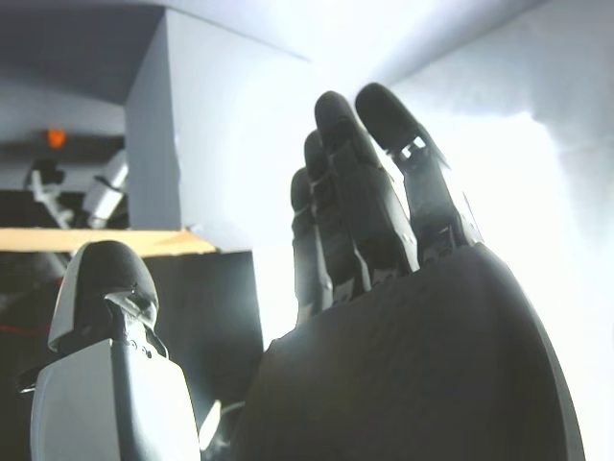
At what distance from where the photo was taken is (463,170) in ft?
1.030

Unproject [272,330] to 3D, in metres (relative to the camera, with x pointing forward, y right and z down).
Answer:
(0.654, -0.115, 0.177)

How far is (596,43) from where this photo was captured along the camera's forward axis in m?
0.239

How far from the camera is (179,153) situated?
0.225 m

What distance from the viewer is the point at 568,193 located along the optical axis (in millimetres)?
245

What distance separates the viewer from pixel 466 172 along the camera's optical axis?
0.312 m

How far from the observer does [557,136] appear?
0.826ft

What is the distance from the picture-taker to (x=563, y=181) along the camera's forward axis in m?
0.247

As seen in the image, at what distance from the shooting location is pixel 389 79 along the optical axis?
0.376 meters

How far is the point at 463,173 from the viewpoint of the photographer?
1.030ft
